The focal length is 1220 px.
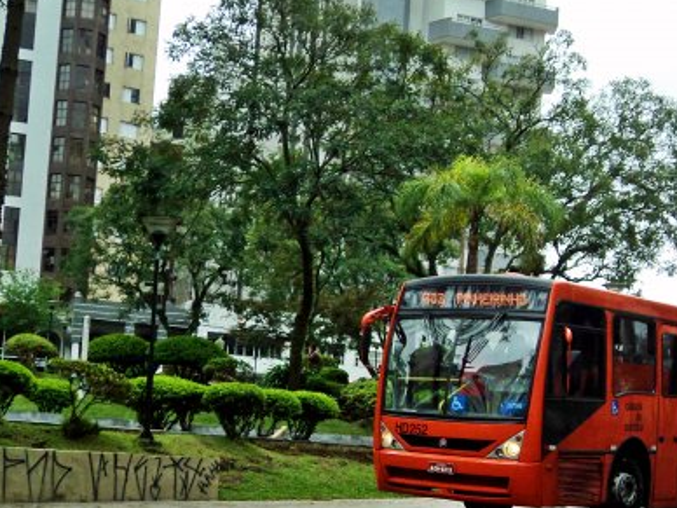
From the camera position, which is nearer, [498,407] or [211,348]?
[498,407]

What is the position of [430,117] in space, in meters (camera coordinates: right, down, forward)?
(2.46, -3.66, 32.87)

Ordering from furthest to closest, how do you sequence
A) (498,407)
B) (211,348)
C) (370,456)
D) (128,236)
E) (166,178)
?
(128,236) → (211,348) → (166,178) → (370,456) → (498,407)

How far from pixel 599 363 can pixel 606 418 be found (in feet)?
2.44

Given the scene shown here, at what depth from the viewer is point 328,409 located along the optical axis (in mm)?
26731

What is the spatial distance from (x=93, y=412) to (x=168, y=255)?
19.1 metres

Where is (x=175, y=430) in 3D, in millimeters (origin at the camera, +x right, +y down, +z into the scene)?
(-3461, 3739, 25763)

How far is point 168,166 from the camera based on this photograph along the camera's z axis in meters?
31.6

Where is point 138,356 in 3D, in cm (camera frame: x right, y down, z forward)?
(-624, 322, 3800)

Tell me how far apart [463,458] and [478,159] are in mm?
19876

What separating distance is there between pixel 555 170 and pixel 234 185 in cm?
1439

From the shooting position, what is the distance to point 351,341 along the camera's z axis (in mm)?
55956

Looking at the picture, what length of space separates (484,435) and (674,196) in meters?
31.3

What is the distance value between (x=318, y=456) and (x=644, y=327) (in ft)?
30.7

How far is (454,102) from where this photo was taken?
4119 cm

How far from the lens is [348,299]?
5165 centimetres

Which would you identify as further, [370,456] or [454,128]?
[454,128]

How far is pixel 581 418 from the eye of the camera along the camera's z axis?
52.7ft

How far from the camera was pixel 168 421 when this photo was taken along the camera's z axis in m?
25.5

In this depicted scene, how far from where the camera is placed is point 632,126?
44716 millimetres

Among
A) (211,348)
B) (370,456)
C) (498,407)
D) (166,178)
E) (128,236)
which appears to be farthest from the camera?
(128,236)

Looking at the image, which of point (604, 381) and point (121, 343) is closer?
point (604, 381)

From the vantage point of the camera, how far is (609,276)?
44.5 meters
